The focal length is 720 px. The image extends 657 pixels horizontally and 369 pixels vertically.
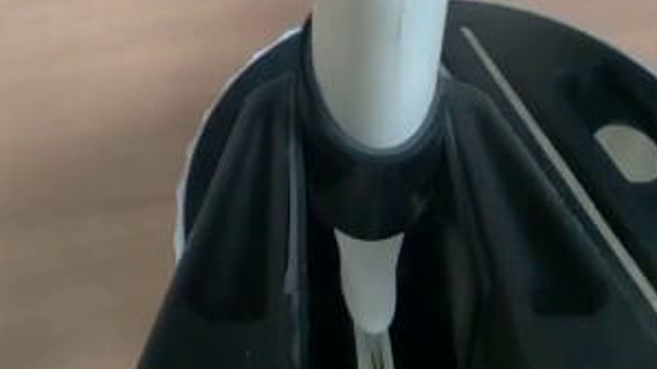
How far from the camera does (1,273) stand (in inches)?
13.59

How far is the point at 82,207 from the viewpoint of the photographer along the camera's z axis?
0.37 meters

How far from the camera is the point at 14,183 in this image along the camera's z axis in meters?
0.37

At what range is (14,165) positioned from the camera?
381mm

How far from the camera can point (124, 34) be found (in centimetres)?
44.2

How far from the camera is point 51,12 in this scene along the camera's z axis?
45.1 centimetres

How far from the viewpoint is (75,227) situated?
0.36 metres

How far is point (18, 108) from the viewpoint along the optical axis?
15.88 inches

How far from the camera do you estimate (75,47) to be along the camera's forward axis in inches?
17.03
